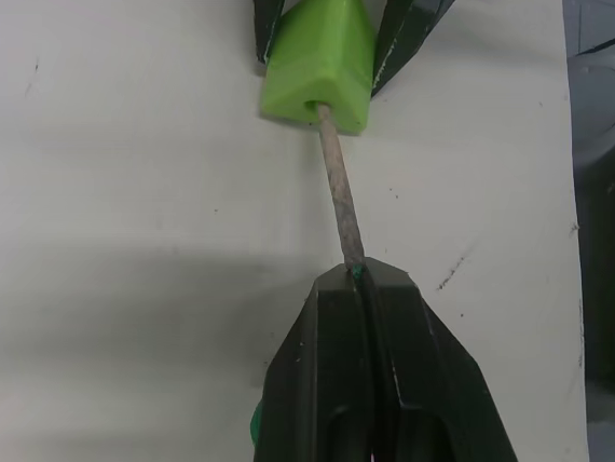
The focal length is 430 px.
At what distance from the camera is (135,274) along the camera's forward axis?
115mm

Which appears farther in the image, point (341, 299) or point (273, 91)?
point (273, 91)

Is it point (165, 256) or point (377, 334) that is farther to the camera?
point (165, 256)

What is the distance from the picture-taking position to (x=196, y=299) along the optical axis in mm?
115

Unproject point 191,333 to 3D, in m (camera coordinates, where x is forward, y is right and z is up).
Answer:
(0.113, -0.031, -0.027)

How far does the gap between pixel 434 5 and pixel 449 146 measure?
0.043 meters

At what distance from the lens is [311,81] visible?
0.357 ft

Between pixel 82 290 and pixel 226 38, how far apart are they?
0.275 feet

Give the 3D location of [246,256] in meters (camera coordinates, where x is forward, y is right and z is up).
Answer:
(0.119, -0.017, -0.007)

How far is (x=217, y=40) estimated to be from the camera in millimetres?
129

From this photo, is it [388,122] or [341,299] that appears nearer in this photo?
[341,299]

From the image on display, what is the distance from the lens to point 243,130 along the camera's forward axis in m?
0.125

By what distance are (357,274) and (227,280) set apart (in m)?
0.045

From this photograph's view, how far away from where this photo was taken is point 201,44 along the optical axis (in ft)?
0.420

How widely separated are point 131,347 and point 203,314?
0.020 metres

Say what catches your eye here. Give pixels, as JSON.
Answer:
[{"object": "lace", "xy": [338, 189]}]

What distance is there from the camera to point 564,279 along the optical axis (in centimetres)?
13.1

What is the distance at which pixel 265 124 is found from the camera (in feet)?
0.413
